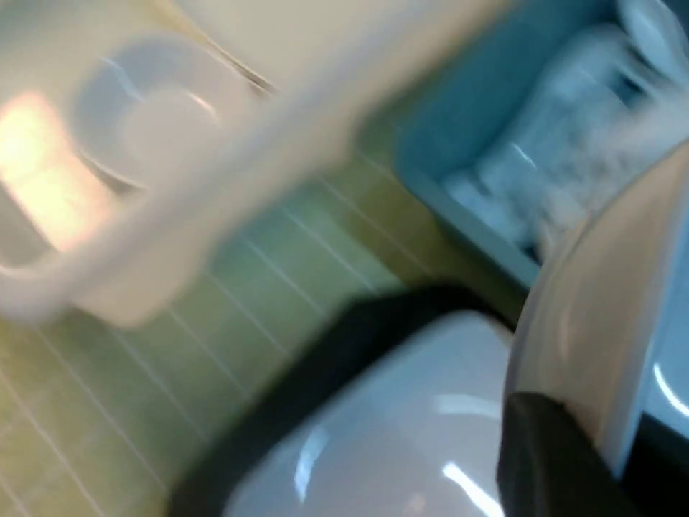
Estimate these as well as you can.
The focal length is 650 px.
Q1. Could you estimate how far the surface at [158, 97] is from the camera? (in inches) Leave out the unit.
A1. 19.6

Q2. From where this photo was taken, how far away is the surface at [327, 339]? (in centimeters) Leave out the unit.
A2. 43.6

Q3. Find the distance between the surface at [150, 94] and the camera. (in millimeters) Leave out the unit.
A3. 499

